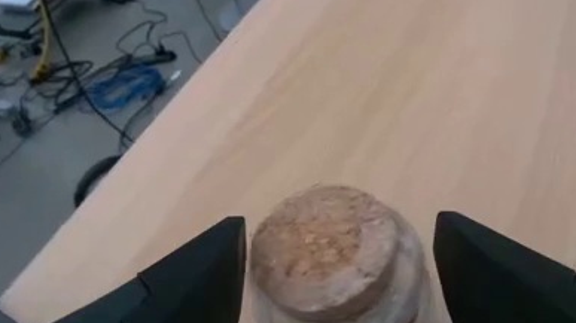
does the cork-topped jar at (337, 274) fall within 42 mm of gripper tips yep
